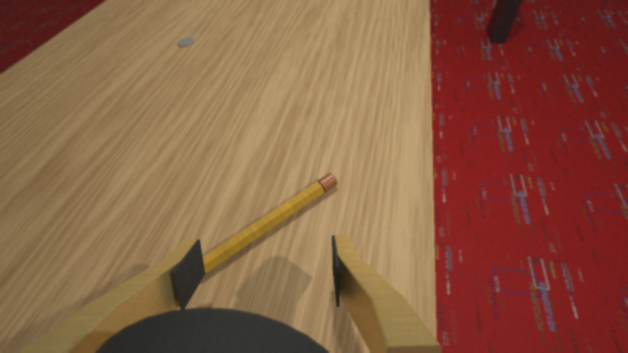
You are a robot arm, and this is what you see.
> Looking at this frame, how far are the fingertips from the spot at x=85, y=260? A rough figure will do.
0.13 m
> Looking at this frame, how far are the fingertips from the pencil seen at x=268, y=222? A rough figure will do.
0.03 m
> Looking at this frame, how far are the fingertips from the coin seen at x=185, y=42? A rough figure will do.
0.31 m
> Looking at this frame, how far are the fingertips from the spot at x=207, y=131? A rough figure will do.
0.15 m
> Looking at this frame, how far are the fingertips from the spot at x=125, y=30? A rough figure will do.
0.42 m
